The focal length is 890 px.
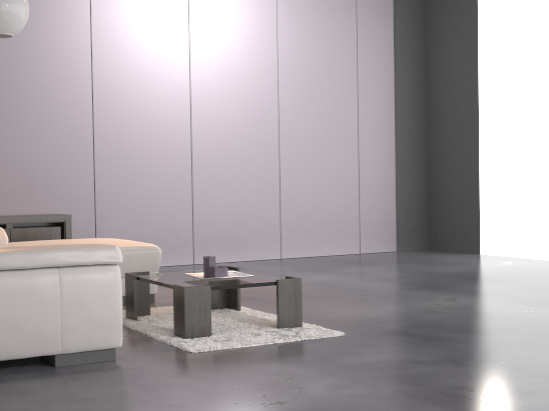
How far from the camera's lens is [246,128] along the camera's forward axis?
911 cm

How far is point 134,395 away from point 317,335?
4.63 feet

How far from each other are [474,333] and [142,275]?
1940mm

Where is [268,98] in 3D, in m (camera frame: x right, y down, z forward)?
(-0.06, -1.11, 9.23)

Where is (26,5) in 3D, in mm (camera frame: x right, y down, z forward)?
(-1223, -988, 4371)

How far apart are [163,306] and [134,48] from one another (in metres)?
3.48

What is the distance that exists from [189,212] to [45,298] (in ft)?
16.2

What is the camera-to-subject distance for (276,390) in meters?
3.45

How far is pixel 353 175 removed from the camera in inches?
384

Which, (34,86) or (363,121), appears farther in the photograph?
(363,121)

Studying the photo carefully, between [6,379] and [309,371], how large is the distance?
1.28 metres

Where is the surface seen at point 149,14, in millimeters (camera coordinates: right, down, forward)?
(-1207, -1851, 8579)

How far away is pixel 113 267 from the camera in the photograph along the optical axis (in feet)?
13.3

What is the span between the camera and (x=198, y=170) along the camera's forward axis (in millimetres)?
8852

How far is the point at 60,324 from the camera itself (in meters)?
3.93

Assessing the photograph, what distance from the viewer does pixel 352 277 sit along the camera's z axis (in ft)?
24.5

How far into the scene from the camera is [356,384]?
353 cm

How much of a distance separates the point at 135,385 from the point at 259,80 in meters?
5.97

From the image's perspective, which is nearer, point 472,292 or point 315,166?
point 472,292

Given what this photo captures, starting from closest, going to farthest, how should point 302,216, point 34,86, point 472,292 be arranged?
1. point 472,292
2. point 34,86
3. point 302,216

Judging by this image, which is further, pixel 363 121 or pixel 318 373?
pixel 363 121

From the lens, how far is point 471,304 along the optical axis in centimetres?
574

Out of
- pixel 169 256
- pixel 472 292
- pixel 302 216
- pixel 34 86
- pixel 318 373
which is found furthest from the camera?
pixel 302 216
